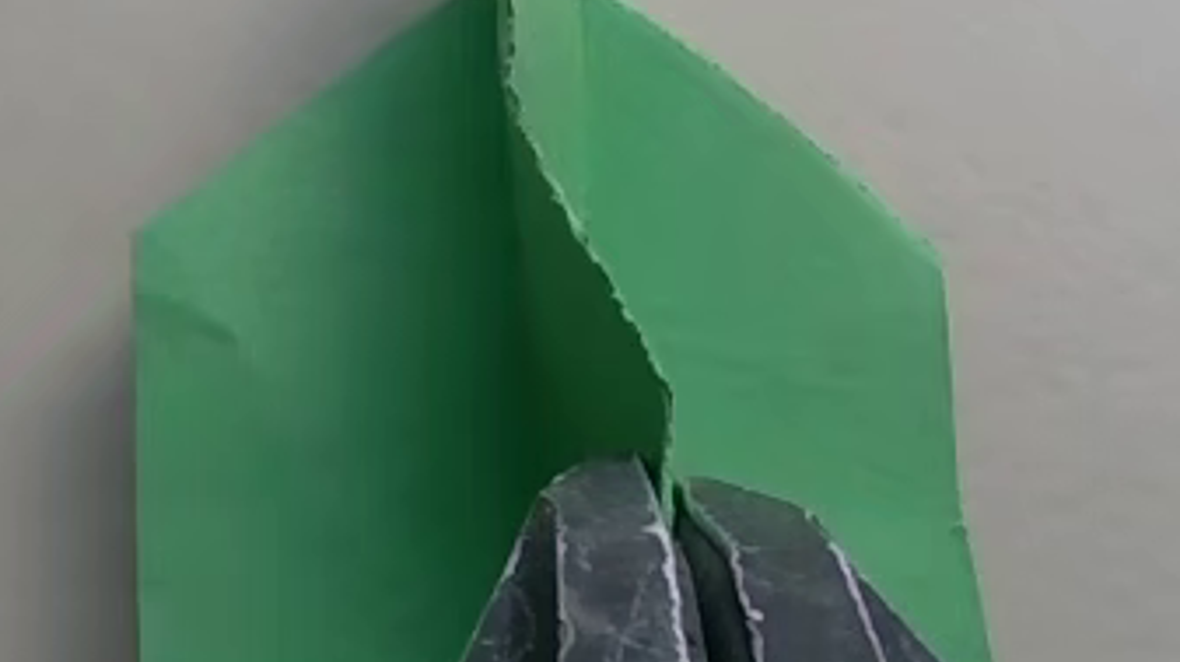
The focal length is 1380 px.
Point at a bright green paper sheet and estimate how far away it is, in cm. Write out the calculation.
Position in the image: (449, 271)
Endpoints: (136, 349), (945, 331)
Apparent span = √((945 − 136)² + (349 − 331)²) = 809 px
Actual span ≈ 7.7 cm
Depth = focal length × actual span ÷ apparent span = 1380 × 7.7 ÷ 809 = 13.1 cm
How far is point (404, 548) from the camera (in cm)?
11.8
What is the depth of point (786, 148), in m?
0.14
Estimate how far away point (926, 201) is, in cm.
14.0
